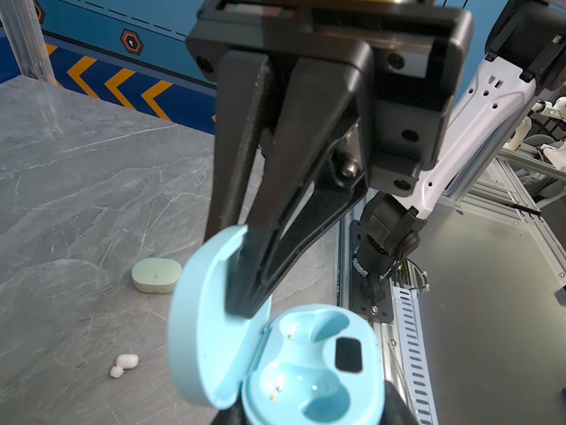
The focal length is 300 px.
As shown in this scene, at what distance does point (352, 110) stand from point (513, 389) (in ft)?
1.748

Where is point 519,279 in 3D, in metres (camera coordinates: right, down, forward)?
(0.505, 0.133, 0.580)

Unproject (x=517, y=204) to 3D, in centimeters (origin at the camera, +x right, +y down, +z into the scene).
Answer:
(65.7, -2.2, 77.2)

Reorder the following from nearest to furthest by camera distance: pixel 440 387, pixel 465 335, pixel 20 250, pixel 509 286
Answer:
pixel 440 387, pixel 20 250, pixel 465 335, pixel 509 286

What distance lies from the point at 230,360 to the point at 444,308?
1.677 ft

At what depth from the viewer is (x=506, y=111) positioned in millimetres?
335

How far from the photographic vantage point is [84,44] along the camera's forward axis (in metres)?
0.708

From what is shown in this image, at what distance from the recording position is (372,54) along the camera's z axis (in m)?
0.096

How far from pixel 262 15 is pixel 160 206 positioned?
0.460m

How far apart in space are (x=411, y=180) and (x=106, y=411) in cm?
36.3

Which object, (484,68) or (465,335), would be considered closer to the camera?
(484,68)

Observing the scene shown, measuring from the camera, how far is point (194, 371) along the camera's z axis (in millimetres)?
73

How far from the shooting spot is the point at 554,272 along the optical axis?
24.38 inches

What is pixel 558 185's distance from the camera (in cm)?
100.6

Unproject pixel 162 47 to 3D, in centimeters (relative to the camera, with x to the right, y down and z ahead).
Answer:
(-24.7, -32.1, 68.0)

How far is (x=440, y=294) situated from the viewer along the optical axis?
506 millimetres

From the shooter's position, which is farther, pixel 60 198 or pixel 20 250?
pixel 60 198

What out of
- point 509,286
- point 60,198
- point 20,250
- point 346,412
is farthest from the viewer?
point 509,286

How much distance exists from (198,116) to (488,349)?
2.450 ft

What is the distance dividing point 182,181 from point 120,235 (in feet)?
0.479

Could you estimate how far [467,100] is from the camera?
359 mm

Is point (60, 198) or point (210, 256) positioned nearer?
point (210, 256)

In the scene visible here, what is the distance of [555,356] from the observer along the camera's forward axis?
1.514 feet
